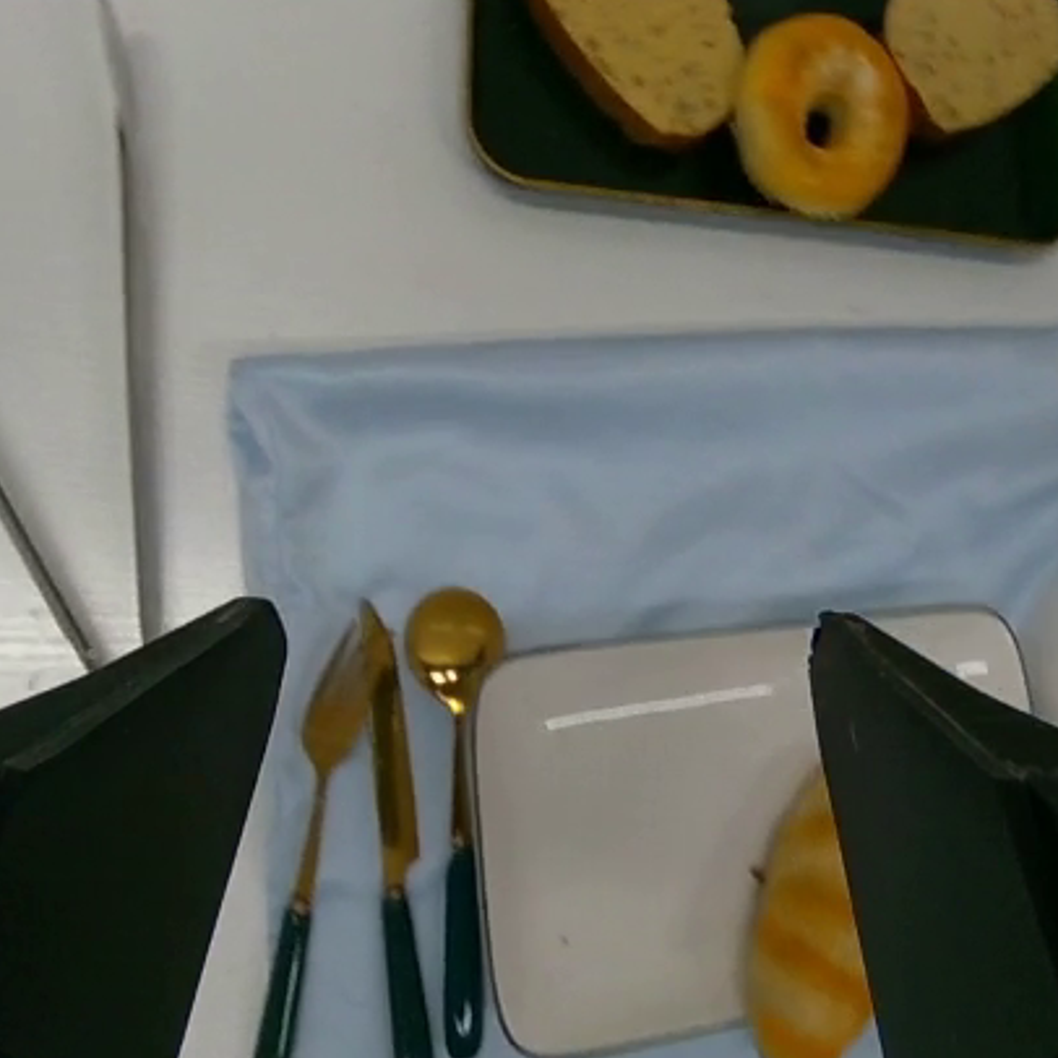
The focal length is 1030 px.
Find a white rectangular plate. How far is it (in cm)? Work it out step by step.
Pixel: (642, 764)
Edges: (635, 644), (671, 1036)
Span in the image = sqrt((671 - 635)^2 + (1036 - 644)^2) = 394 px
True span ≈ 15.2 cm
Distance from the camera = focal length * true span / span in the image = 1030 * 15.2 / 394 = 39.7 cm
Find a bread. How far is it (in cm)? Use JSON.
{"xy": [624, 6], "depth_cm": 45.0}
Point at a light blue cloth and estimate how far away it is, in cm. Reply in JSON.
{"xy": [624, 488], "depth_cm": 44.3}
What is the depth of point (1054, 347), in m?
0.504
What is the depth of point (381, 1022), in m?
0.388
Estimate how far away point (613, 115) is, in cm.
45.7
